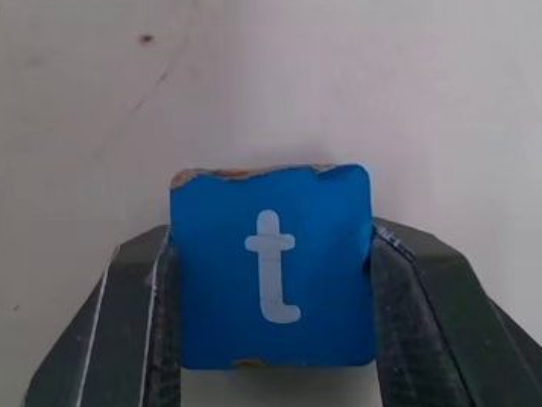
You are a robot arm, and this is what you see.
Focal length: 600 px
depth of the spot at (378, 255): 9.0 centimetres
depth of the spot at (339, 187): 9.6 centimetres
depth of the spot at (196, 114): 10.9 centimetres
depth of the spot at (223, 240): 9.5 centimetres
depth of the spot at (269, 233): 9.5 centimetres
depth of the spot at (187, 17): 11.1 centimetres
